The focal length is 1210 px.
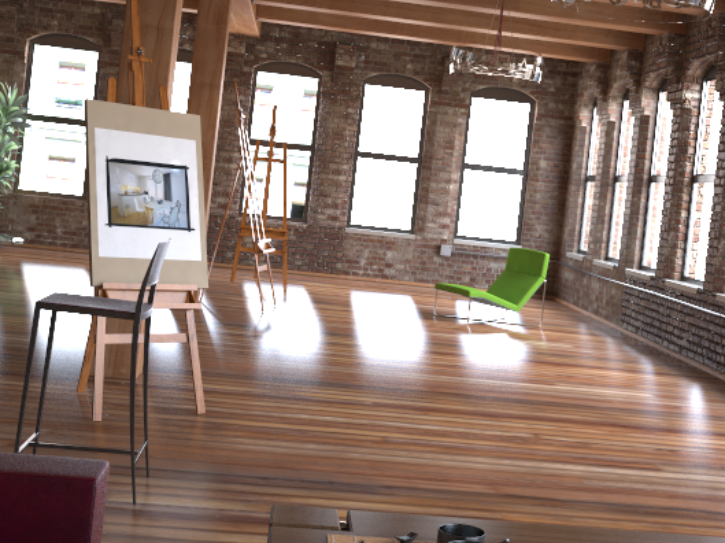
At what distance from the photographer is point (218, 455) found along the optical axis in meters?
5.59

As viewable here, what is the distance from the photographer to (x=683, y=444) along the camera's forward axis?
22.7ft

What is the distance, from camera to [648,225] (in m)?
13.1

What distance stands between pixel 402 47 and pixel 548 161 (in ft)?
8.40

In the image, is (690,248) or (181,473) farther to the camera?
(690,248)

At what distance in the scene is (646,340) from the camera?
12215 mm

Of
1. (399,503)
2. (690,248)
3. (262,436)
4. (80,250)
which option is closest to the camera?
(399,503)

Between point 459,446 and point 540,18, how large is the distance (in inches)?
261

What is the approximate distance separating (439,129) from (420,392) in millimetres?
9113

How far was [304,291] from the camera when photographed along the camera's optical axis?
14069 millimetres

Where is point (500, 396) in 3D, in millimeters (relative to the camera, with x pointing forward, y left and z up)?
(7985, -911, -820)

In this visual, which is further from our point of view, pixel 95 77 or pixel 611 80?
pixel 95 77

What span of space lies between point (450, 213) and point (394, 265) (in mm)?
1051

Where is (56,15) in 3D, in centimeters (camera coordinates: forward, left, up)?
(1610, 400, 336)

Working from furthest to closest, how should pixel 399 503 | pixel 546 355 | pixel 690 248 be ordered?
pixel 690 248 → pixel 546 355 → pixel 399 503

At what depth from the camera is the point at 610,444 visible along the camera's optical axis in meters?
6.72

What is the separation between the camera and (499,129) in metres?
16.7

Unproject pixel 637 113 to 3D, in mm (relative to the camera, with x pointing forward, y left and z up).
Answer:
(13361, -3090, 1773)

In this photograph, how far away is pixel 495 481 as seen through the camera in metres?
5.59

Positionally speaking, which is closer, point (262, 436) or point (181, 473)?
point (181, 473)

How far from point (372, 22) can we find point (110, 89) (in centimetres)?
847

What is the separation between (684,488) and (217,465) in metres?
2.22

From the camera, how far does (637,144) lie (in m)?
13.3
